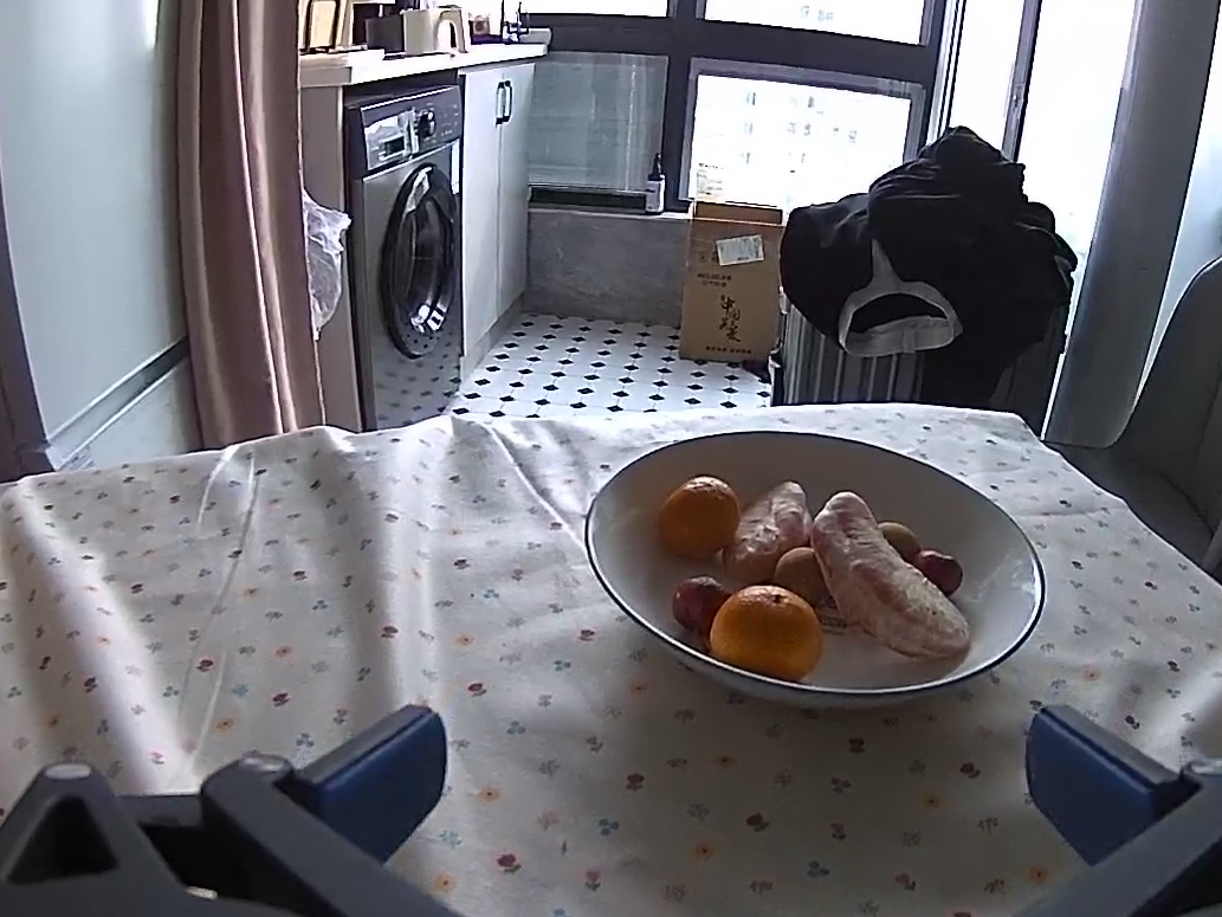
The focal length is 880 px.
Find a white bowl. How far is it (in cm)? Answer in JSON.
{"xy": [1003, 587], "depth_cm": 38.9}
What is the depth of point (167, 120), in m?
0.88
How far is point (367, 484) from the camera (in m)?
0.43
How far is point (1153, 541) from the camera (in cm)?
49.0
